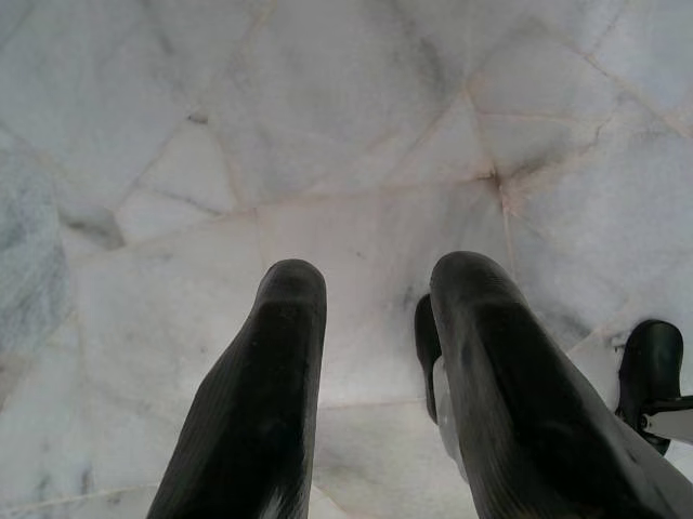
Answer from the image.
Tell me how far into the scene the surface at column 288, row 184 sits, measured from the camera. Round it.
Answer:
26 in.
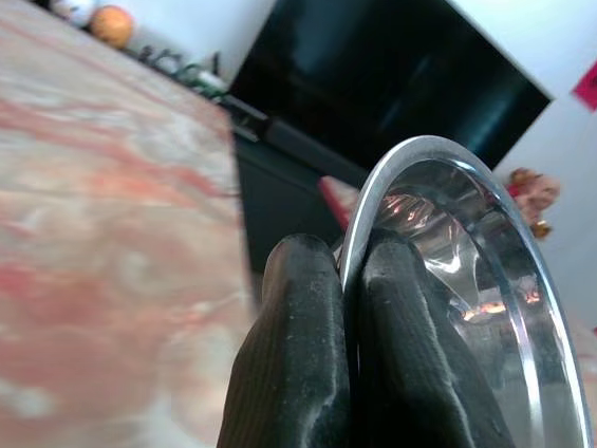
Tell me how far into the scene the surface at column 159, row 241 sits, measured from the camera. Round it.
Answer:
14 in.
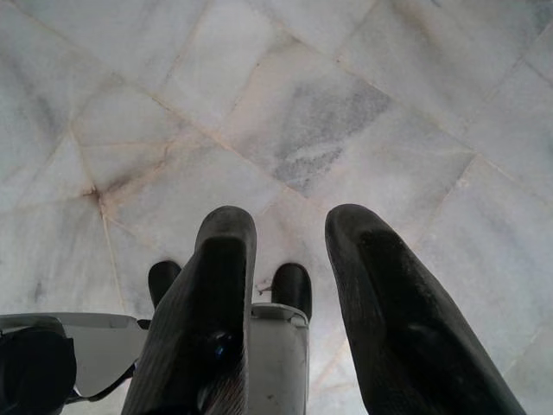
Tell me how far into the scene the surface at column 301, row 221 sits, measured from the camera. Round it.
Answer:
25 in.
